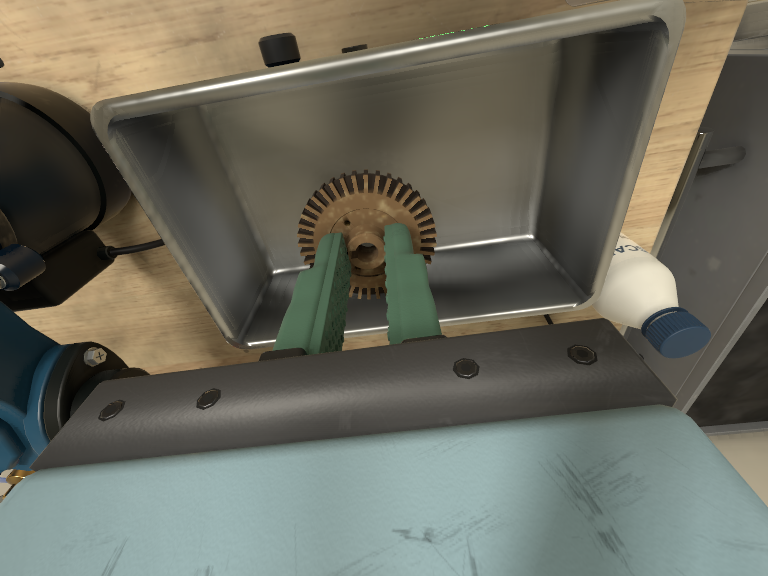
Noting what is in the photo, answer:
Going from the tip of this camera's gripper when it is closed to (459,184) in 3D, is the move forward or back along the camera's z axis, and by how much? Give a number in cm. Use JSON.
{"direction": "forward", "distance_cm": 8.5}

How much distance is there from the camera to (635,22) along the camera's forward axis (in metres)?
0.12

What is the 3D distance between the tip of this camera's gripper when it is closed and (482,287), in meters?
0.11

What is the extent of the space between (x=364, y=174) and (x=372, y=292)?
64mm

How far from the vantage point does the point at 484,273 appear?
0.23 metres

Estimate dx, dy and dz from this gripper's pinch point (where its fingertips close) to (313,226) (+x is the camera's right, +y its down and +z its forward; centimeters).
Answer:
(-2.5, -0.9, -0.2)

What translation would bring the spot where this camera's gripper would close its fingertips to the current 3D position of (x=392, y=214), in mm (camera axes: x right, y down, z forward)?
(12, -14, -6)

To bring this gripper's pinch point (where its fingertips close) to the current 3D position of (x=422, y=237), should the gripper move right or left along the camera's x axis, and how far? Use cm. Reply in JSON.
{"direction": "right", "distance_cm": 2.6}

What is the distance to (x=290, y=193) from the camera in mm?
239

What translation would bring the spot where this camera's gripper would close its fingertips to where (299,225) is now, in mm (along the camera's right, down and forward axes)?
(-31, -9, -4)

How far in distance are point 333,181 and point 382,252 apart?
0.04 m

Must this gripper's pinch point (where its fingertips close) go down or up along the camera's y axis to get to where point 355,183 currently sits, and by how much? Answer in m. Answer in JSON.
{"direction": "up", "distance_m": 0.025}

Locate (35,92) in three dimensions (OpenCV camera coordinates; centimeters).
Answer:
(-26.5, -14.9, 24.5)

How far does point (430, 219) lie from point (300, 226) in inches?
2.37

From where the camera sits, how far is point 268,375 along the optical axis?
0.07 m

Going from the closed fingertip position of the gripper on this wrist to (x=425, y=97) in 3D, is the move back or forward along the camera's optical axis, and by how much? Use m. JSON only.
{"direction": "forward", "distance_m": 0.052}

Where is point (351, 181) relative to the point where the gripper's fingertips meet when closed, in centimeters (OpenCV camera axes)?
(-0.6, -2.7, -1.3)

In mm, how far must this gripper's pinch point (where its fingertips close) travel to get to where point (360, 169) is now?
102

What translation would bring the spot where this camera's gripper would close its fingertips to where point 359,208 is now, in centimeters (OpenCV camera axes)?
(-0.3, -1.6, -0.8)

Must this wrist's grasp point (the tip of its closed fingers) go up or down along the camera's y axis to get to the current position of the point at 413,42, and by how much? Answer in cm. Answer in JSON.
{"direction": "up", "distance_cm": 7.3}
